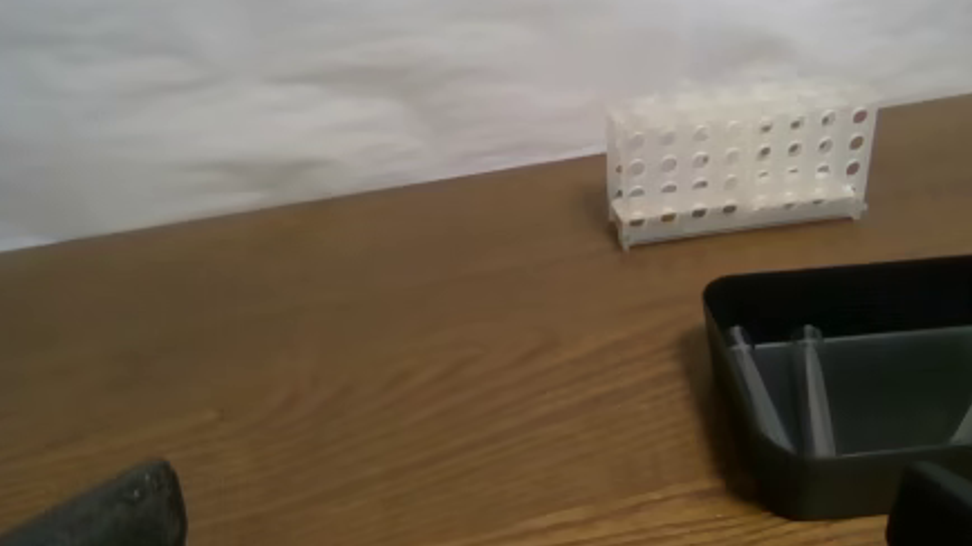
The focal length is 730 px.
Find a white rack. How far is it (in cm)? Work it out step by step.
Position in the image: (733, 159)
Endpoints: (607, 177), (869, 143)
Apparent size = √((869 - 607)² + (177 - 143)²) = 264 px
Actual size ≈ 19.2 cm
Distance from the camera = focal length × actual size / apparent size = 730 × 19.2 / 264 = 53.1 cm
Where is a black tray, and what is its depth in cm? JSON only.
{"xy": [946, 361], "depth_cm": 38.4}
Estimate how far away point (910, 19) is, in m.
0.674
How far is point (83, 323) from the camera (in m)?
0.479
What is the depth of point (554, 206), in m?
0.579
